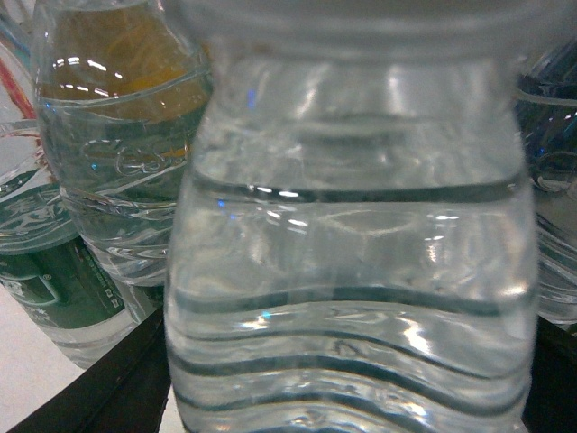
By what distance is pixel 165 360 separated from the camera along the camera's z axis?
0.286 feet

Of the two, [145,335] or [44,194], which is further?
[44,194]

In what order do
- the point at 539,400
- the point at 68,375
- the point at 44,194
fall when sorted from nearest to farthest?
the point at 539,400
the point at 44,194
the point at 68,375

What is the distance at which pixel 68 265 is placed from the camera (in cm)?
15.0

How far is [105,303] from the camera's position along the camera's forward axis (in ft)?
0.565

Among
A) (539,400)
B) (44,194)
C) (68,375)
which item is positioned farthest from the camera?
(68,375)

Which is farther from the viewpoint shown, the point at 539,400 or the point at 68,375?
the point at 68,375

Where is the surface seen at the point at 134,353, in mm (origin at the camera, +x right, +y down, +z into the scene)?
(-34, 27, 76)

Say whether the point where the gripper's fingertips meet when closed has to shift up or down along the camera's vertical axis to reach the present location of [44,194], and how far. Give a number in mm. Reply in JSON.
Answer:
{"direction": "up", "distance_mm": 34}

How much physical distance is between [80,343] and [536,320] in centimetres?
20.1

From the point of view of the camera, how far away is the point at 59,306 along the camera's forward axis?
0.162 metres

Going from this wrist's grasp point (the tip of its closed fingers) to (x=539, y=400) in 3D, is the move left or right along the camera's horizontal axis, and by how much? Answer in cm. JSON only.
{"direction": "right", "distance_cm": 4.6}

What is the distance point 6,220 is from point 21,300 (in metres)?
0.051

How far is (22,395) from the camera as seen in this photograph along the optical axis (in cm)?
21.8

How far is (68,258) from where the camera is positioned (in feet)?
0.484

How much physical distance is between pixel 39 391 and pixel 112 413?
0.680 ft

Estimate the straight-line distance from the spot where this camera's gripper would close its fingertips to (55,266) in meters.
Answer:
0.117

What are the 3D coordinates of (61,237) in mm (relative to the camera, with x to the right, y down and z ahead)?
(-91, 5, 141)

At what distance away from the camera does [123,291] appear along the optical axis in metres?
0.136

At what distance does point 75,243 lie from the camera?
0.145 meters

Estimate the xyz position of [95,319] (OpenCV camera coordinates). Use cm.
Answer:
(-9.7, 4.6, 17.4)

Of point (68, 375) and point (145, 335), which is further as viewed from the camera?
point (68, 375)

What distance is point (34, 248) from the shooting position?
14.0 cm

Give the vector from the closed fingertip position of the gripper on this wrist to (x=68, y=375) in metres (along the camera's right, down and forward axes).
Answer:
(-0.152, 0.072, 0.125)

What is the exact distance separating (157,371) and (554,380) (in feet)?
0.285
